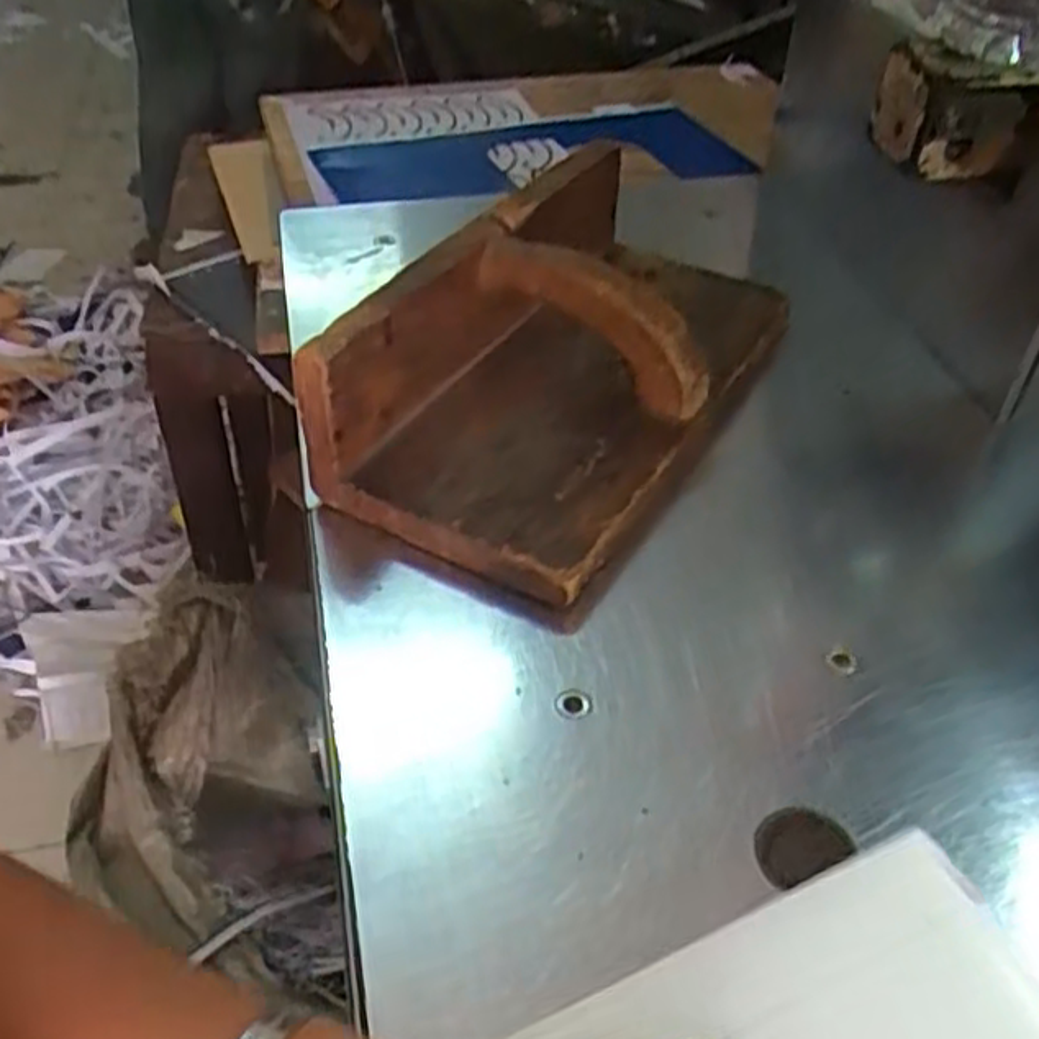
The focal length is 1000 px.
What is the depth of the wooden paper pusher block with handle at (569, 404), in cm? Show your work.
Endpoints: (619, 148), (314, 489)
Physical size: about 27.4 cm
Size in pixels = sqrt((619 - 314)^2 + (489 - 148)^2) = 457 px
Depth = focal length * physical size / size in pixels = 1000 * 27.4 / 457 = 60.0 cm
